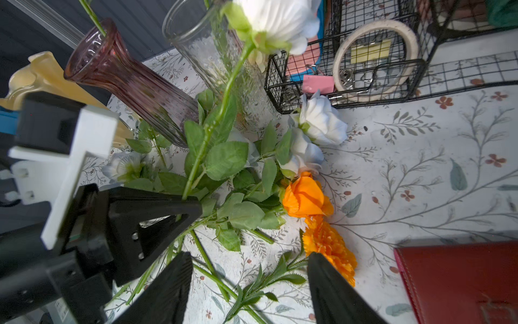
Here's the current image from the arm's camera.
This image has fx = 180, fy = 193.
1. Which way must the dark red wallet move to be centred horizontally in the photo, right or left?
left
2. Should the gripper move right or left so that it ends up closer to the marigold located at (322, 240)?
right
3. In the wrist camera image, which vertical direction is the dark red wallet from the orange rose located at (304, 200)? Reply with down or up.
down
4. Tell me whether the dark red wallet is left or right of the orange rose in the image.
right
